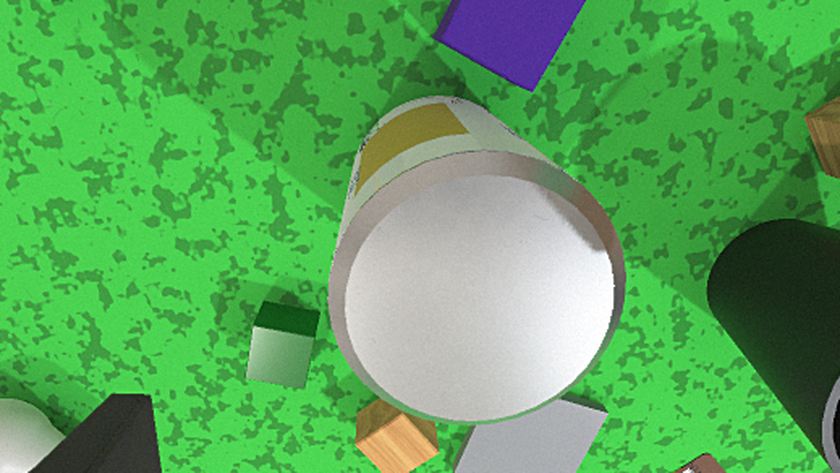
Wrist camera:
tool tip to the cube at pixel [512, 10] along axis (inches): 5.1
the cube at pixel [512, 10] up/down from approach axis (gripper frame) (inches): up 2.8
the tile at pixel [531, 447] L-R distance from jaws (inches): right 1.9
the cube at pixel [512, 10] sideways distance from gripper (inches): right 0.8
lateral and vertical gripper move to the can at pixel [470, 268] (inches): left 0.0 and up 0.6
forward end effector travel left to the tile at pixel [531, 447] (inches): 6.4
